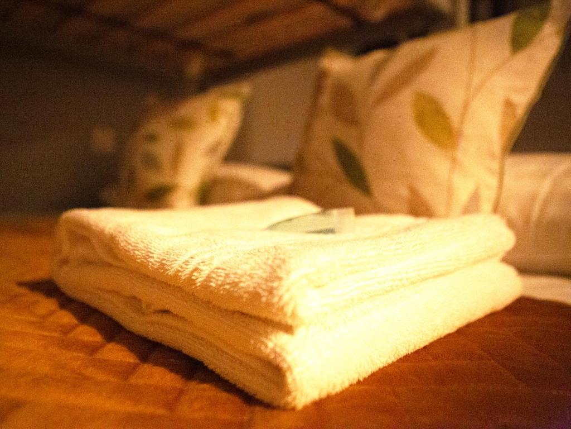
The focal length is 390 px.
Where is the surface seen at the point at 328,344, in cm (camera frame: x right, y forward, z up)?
(3, 30, -10)

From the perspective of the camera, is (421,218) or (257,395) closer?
(257,395)

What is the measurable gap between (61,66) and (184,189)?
108 centimetres

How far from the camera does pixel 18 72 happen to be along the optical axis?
1.65 metres

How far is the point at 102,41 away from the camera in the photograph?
1.71m

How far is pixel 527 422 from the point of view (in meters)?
0.28

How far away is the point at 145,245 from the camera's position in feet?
1.29

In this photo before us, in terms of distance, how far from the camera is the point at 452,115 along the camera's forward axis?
68cm

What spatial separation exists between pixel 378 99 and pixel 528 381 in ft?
1.80

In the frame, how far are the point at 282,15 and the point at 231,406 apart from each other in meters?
1.34

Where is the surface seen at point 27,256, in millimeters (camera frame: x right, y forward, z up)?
(-507, 762, -83)

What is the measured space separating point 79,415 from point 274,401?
14 cm

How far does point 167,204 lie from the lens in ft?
3.93

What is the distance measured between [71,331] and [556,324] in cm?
55

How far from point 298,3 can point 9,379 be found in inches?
49.9

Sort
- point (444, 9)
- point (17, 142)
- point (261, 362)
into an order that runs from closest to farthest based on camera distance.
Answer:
point (261, 362) → point (444, 9) → point (17, 142)

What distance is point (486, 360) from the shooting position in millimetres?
368

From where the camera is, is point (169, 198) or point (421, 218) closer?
point (421, 218)

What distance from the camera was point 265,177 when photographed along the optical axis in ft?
3.59

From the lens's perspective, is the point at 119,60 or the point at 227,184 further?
the point at 119,60

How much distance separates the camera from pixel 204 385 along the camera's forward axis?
1.04 ft

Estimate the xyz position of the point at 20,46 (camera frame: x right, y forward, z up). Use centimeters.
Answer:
(-112, 164, 71)

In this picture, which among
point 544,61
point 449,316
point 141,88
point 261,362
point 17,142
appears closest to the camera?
point 261,362
